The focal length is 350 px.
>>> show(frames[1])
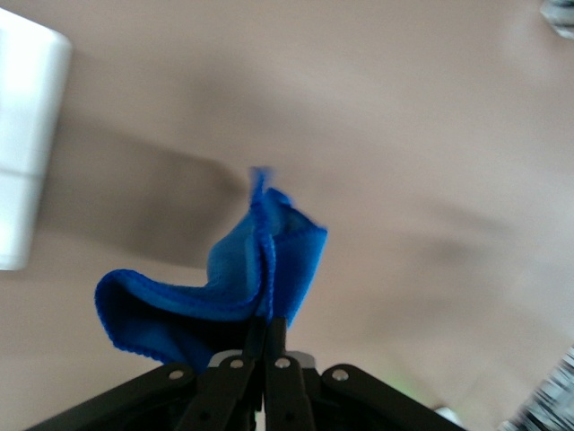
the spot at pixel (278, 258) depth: 170 mm.
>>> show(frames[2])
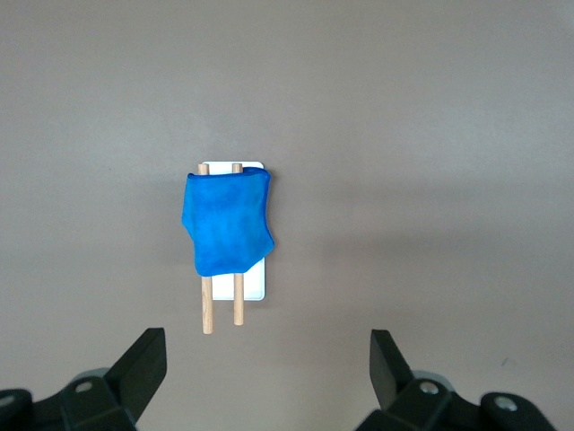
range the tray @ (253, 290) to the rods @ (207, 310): 129 mm.
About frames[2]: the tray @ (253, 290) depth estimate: 612 mm.
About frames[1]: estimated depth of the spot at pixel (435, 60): 461 mm.
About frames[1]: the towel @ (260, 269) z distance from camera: 155 mm.
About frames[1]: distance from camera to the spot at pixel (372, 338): 716 mm.
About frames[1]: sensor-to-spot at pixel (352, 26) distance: 393 mm.
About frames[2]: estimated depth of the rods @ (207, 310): 494 mm.
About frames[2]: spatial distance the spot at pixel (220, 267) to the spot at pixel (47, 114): 402 mm.
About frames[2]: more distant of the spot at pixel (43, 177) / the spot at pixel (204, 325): The spot at pixel (43, 177).
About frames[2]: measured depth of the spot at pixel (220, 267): 482 mm.
